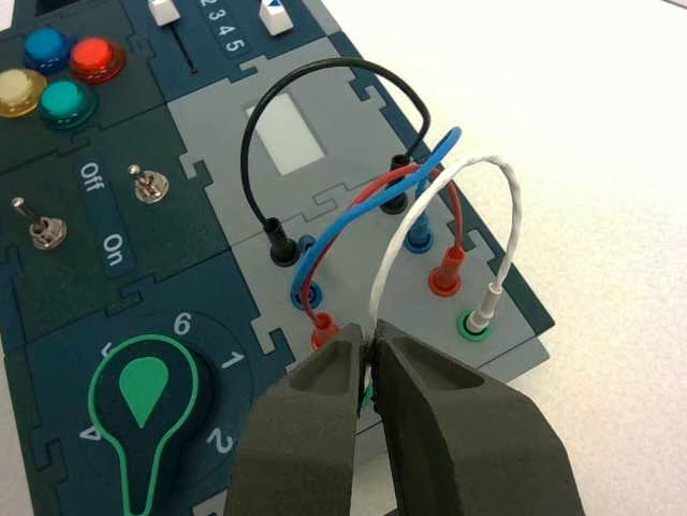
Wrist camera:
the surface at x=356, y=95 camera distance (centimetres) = 24.3
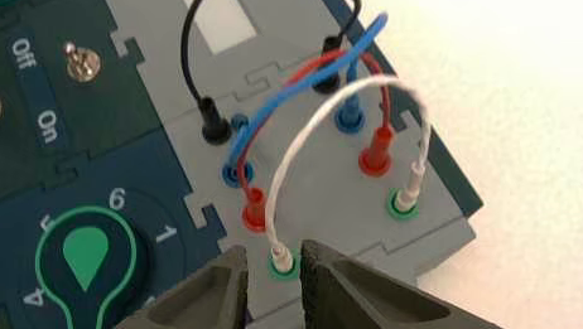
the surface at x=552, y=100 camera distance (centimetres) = 34.9
